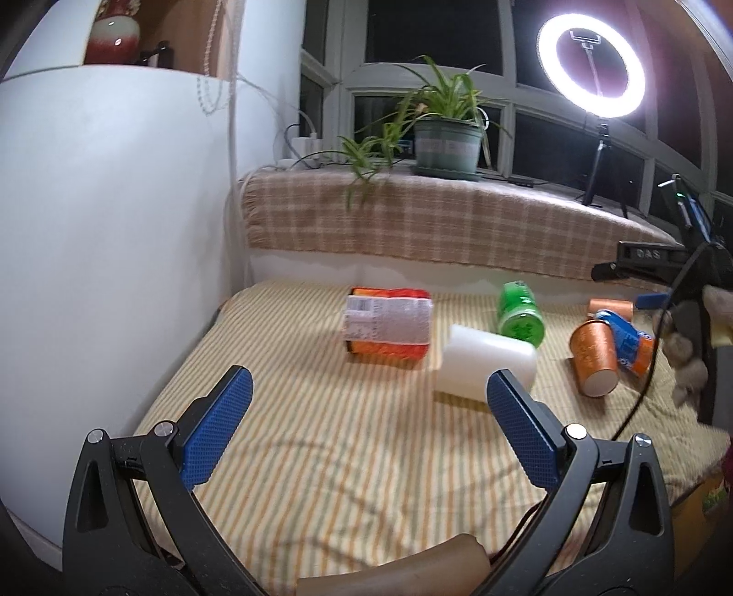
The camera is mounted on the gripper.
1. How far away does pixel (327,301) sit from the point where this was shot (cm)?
45.4
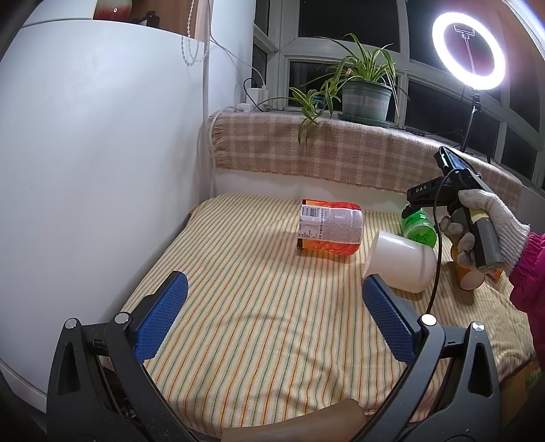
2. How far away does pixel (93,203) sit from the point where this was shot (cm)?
21.2
